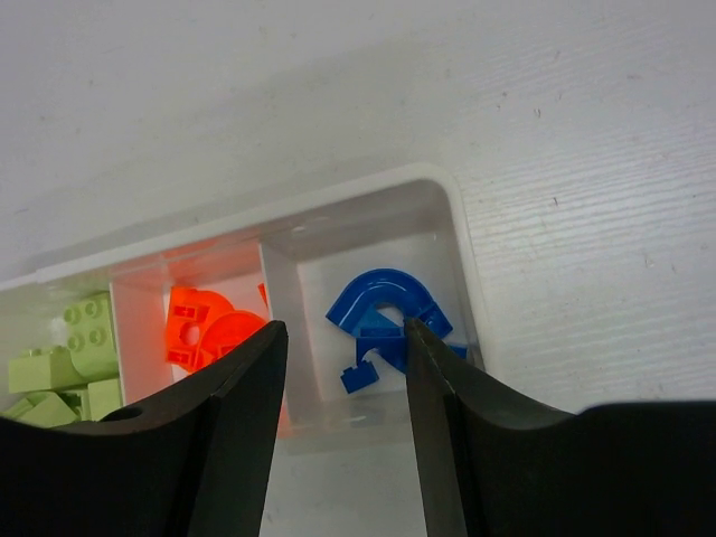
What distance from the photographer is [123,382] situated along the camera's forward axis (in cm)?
21.5

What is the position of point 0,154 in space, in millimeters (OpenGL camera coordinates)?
(-254, 83, -309)

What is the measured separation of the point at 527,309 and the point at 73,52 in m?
0.334

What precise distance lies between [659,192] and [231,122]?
0.226 m

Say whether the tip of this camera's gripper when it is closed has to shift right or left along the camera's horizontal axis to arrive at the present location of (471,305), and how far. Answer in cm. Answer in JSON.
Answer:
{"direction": "right", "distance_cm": 4.4}

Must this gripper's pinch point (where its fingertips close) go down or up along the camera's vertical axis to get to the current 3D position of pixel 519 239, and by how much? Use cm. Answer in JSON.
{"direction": "up", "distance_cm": 3.4}

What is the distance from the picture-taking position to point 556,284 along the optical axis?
0.205 meters

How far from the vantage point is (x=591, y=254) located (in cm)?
20.2

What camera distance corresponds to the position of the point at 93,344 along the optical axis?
9.61 inches

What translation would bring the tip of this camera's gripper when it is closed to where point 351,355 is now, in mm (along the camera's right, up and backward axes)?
(1, -23, -76)

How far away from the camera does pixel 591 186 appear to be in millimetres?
204

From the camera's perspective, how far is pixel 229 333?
0.725 feet

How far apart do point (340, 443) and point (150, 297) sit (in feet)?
0.431

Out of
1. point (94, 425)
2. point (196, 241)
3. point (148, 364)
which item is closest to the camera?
point (94, 425)

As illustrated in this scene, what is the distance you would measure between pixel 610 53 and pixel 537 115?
0.140 ft

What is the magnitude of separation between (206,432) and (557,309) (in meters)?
0.176

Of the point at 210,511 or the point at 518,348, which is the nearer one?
the point at 210,511

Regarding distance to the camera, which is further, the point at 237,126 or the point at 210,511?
the point at 237,126

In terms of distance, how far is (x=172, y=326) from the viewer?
0.791 ft

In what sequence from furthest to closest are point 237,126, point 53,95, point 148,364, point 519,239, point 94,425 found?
point 53,95 > point 237,126 > point 148,364 > point 519,239 > point 94,425

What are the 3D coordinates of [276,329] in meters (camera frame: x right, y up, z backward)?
(-0.025, -0.017, -0.134)

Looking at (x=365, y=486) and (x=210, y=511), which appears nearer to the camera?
(x=210, y=511)

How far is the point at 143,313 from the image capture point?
23.8 centimetres

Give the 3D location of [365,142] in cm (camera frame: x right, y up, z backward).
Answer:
(0.3, 6.9, -23.6)

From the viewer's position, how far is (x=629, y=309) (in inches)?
7.73

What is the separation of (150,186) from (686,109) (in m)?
0.287

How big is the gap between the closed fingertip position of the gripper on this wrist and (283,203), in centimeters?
6.1
